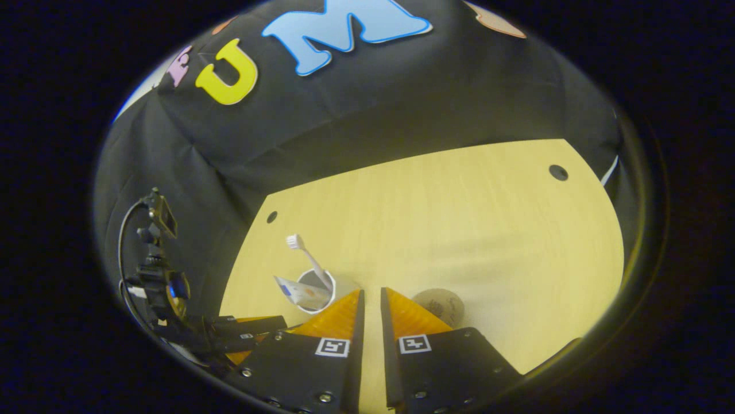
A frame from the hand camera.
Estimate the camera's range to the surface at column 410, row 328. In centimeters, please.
8.9 cm.

